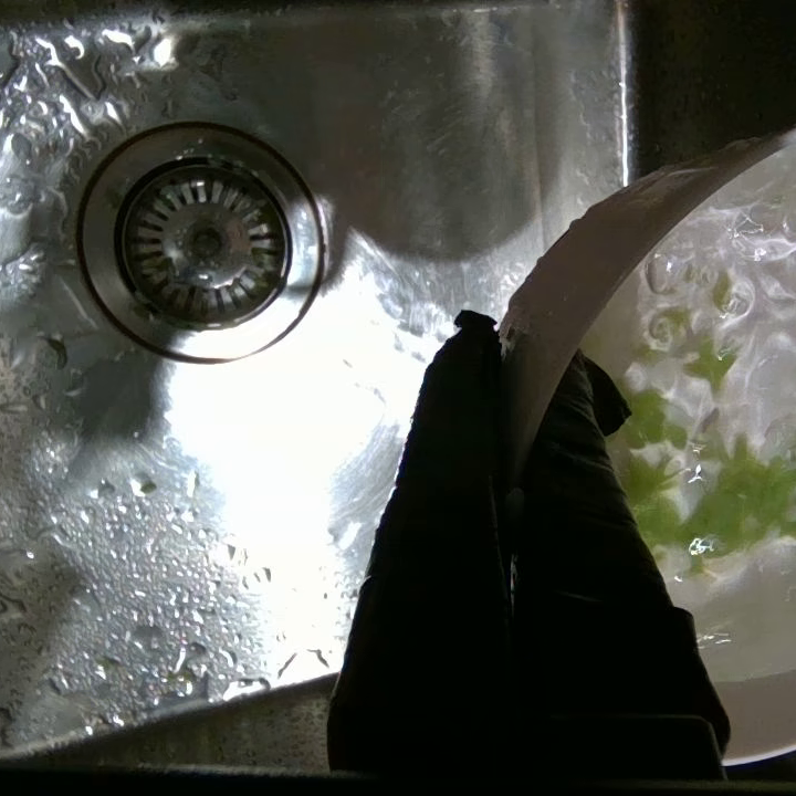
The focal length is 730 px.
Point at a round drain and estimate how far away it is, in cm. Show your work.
Position in the image: (198, 217)
Edges: (79, 242), (321, 242)
Span in pixels = 321 - 79 = 242 px
True span ≈ 11.1 cm
Depth = focal length × true span / span in pixels = 730 × 11.1 / 242 = 33.5 cm
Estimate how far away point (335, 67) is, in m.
0.333
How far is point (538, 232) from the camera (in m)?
0.385
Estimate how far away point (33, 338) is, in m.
0.335
